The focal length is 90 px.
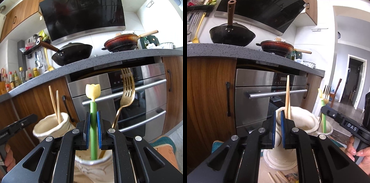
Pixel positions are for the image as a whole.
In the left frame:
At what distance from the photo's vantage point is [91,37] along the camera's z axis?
0.876 m

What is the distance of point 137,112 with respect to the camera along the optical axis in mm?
451

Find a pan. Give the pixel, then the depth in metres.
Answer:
(122,42), 0.548 metres

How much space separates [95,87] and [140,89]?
1.043 feet

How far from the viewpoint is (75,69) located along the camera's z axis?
0.371 metres

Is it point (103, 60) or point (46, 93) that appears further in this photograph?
point (46, 93)

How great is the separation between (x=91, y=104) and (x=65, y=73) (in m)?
0.283

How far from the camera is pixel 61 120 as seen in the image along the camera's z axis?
0.171 meters

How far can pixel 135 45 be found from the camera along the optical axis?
57.4 centimetres

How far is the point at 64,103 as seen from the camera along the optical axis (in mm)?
412

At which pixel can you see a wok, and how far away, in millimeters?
(72, 53), 572 millimeters

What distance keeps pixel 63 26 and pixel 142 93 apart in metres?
0.975

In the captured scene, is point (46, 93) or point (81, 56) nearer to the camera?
point (46, 93)

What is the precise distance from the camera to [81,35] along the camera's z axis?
838 mm

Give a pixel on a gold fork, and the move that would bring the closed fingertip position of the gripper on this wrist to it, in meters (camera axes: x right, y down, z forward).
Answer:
[126,97], offset (0.050, -0.030, 0.000)

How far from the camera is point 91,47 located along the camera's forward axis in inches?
25.59

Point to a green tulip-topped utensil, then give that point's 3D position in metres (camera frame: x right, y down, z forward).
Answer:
(93, 112), at (0.003, 0.031, 0.124)

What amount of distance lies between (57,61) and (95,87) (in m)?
0.587

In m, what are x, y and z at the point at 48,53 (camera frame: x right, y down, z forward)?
(-0.534, -0.462, 0.892)

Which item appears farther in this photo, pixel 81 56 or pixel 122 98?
pixel 81 56

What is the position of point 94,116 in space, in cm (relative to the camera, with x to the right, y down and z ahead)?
(0.4, 3.5, 12.0)
